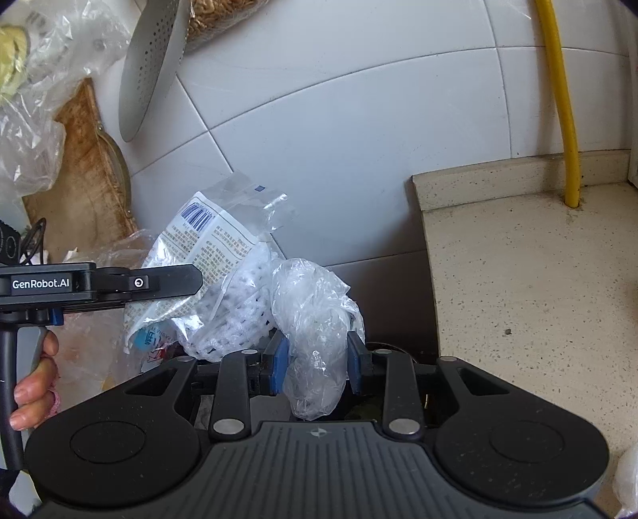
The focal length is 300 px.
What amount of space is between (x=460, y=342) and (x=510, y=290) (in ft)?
0.221

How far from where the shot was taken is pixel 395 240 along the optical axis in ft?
1.250

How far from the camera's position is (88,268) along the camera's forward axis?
11.3 cm

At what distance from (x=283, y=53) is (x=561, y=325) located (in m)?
0.341

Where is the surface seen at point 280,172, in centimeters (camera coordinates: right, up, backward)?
(-4.7, 11.7, -33.2)

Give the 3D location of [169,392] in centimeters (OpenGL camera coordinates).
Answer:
(-3.8, -3.0, -6.4)

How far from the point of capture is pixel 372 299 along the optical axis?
0.475m

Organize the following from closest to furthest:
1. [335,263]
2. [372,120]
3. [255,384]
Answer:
[255,384] → [372,120] → [335,263]

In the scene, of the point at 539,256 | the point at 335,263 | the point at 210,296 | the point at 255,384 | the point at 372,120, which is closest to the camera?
the point at 255,384

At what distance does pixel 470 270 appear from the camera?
0.800 ft

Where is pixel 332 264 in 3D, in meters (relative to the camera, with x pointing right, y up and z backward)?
(0.018, 0.011, -0.432)

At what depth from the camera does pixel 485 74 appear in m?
0.207

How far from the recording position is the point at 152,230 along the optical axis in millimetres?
425

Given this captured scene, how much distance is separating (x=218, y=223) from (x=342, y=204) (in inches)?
8.00

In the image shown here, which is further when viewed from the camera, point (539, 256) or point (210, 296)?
point (539, 256)

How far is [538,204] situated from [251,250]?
0.303m

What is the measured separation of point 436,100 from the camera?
241 millimetres

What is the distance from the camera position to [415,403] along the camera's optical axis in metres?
0.066

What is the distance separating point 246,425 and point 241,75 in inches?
12.17

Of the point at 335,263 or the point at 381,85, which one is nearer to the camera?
the point at 381,85

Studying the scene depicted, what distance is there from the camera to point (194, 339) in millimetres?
177

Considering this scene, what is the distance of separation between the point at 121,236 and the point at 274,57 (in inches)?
11.01

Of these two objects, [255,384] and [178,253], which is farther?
[178,253]
